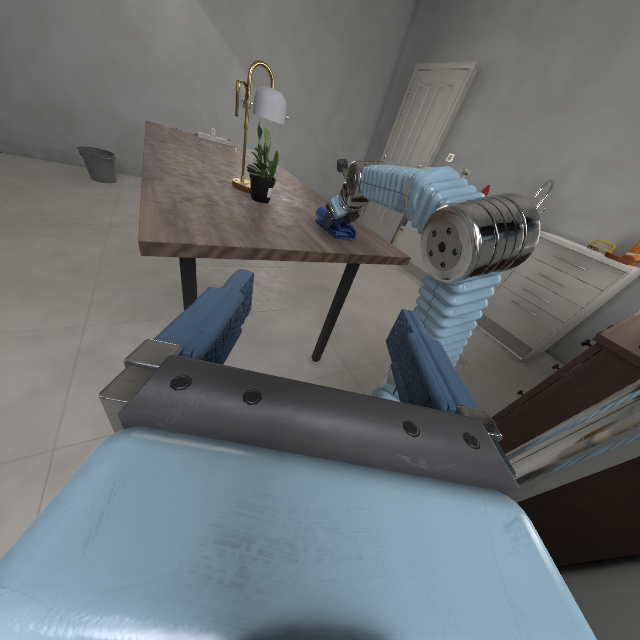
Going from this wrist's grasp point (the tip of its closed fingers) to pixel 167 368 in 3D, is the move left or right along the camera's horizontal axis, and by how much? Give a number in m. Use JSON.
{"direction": "left", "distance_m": 0.043}

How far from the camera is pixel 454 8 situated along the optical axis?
2668mm

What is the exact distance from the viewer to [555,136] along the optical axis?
82.44 inches

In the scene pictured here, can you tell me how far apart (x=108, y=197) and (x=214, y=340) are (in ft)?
10.31

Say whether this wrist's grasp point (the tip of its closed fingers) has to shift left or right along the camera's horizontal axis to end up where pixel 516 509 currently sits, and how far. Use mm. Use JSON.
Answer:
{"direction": "right", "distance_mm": 40}

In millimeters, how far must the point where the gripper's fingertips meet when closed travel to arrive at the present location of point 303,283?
1883

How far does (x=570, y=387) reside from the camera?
684 millimetres

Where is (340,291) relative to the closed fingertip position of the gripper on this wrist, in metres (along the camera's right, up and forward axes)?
(0.090, 0.122, 0.902)

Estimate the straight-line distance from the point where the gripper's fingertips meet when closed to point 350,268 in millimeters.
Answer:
863

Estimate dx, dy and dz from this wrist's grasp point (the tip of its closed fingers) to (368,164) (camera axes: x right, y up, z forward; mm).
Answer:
(98, 317, 332)

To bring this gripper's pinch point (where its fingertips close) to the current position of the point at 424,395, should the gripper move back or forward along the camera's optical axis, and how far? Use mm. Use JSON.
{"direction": "back", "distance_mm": 49}

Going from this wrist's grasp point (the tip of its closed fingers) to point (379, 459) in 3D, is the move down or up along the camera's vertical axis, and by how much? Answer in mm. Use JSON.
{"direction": "down", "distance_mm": 40}

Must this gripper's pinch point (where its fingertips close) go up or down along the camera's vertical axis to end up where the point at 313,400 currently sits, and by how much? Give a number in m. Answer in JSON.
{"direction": "down", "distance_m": 0.029}

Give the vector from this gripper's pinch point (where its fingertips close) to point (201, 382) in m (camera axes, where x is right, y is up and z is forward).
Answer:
(-0.033, -0.023, -0.094)

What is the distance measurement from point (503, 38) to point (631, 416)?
12.843 feet

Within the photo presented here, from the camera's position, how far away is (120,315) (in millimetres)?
1216

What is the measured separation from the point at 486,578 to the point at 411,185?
39.2 cm

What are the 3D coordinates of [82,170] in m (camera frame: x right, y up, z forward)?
(-2.606, 1.640, 2.553)

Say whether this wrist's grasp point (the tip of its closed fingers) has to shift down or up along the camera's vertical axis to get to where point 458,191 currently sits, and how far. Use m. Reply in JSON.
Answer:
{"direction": "up", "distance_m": 0.159}

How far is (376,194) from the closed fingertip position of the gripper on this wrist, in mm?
378
